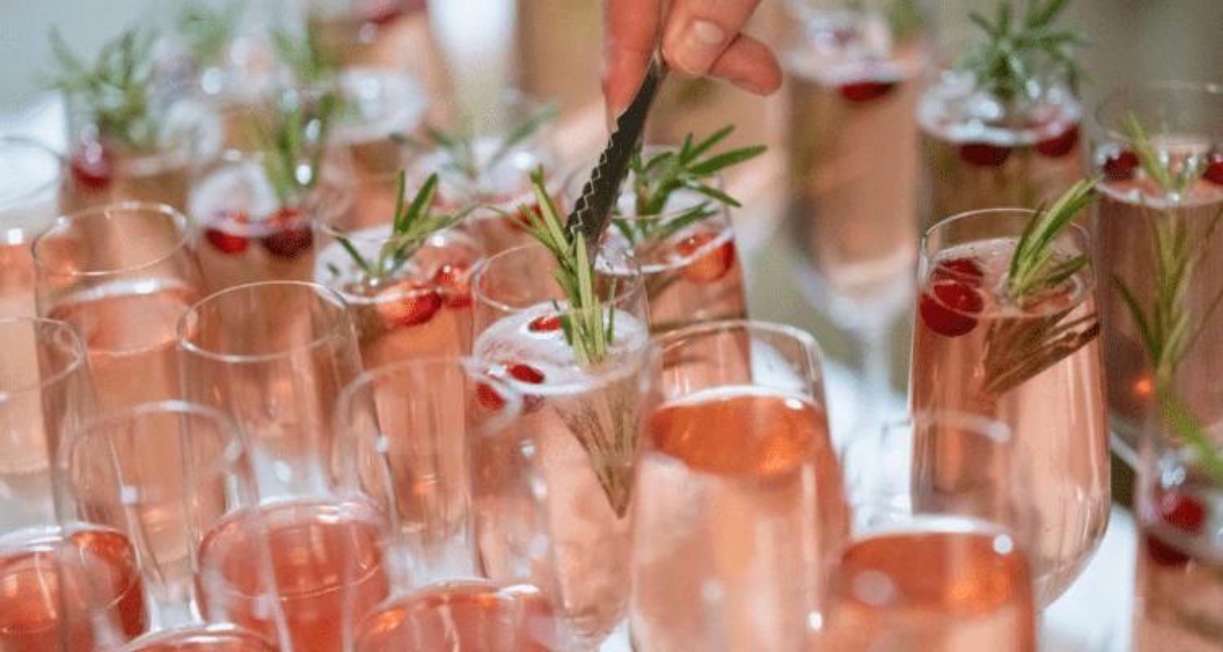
Input: How far is the metal tongs near x=615, y=160 to the drink garnish near x=403, y=232?
Output: 9.9cm
Input: How far is the stemless glass near x=571, y=418 to the rosemary sprig near x=573, y=279?
Output: 5.7cm
Input: How far is the sparkling wine near x=1019, y=395 to the glass rim near x=279, y=354?
Output: 22.9cm
